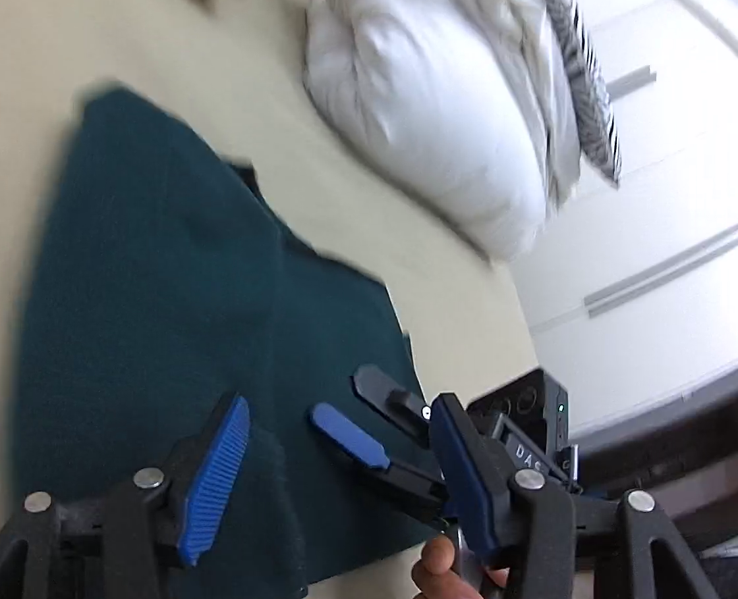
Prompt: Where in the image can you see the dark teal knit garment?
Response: (180, 313)

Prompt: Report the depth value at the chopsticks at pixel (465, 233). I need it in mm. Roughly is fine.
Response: chopsticks not found

